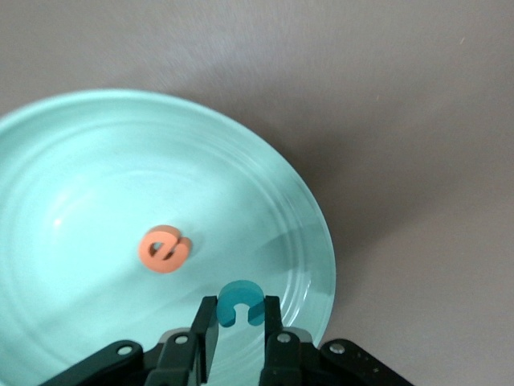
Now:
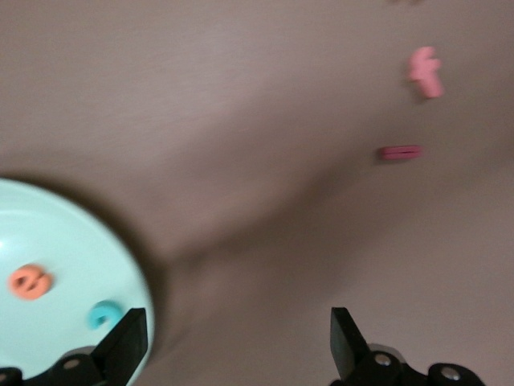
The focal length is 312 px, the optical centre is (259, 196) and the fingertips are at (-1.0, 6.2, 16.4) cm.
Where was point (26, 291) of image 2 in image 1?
[161, 262]
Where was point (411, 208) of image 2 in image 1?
out of view
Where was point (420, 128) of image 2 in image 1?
out of view
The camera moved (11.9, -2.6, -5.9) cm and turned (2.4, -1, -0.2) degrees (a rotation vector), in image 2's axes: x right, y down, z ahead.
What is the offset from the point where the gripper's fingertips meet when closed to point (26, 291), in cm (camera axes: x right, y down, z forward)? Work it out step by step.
In image 1: (161, 262)
Lens distortion: small
Corrected for the turn = (161, 262) rotated by (-2.4, 1, 0.2) degrees = (166, 275)
Shift in x = 166 − 26 = 140 px
Pixels from centre = 166 − 259 = -93 px
Depth = (focal length × move right − pixels from centre × move ahead) / shift = (312 × 11.9 − (-93) × (-5.9)) / 140 = (3712.8 − 548.7) / 140 = 3164.1 / 140 = 22.6 cm
Right of the camera ≈ -17.0 cm
Down from the camera ≈ 7.0 cm
Offset = (right, down, depth) − fingertips = (-17.0, 7.0, 22.6) − (-1.0, 6.2, 16.4) = (-16.0, 0.8, 6.2) cm
Between the fingers? no
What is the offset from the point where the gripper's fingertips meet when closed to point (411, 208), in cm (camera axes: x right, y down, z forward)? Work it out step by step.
In image 1: out of view, so can't triangulate
Estimated depth ≈ 23.7 cm
Right of the camera = (x − centre x) × depth / focal length = (411 − 259) × 23.7 / 312 = 11.5 cm
Down from the camera = (y − centre y) × depth / focal length = (208 − 196) × 23.7 / 312 = 0.9 cm
Offset = (right, down, depth) − fingertips = (11.5, 0.9, 23.7) − (-1.0, 6.2, 16.4) = (12.5, -5.3, 7.3) cm
Between the fingers? no
